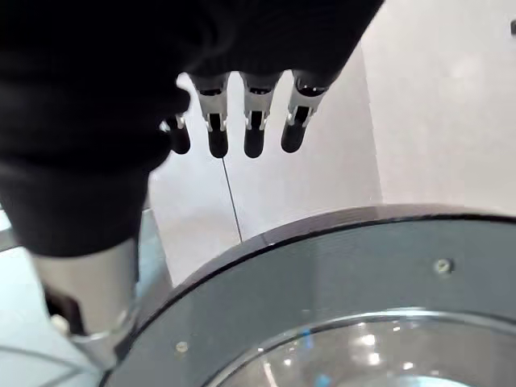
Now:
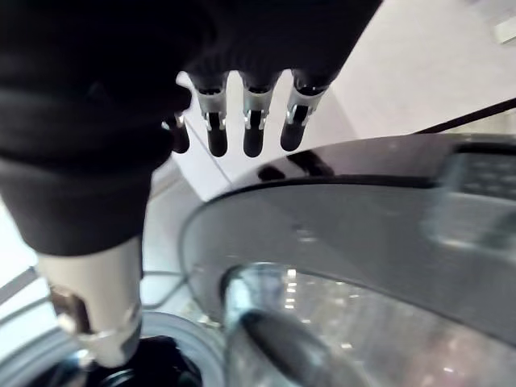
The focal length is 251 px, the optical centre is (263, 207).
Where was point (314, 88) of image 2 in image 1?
on the gripper
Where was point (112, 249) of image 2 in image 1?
on the gripper
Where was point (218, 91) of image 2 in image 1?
on the gripper
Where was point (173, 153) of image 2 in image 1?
on the gripper
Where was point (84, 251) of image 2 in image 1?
on the gripper
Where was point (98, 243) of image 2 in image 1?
on the gripper
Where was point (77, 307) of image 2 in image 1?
on the gripper
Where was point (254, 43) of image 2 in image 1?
on the gripper
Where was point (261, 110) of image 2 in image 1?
on the gripper
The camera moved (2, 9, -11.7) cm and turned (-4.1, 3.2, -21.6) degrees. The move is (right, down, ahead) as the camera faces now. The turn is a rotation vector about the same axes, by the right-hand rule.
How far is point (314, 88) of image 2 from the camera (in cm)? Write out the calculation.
Match in image 1: it moves with the camera, so can't triangulate
Depth ≈ 12.7 cm
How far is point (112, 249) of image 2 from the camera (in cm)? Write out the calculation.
Match in image 1: it moves with the camera, so can't triangulate
Depth ≈ 10.1 cm
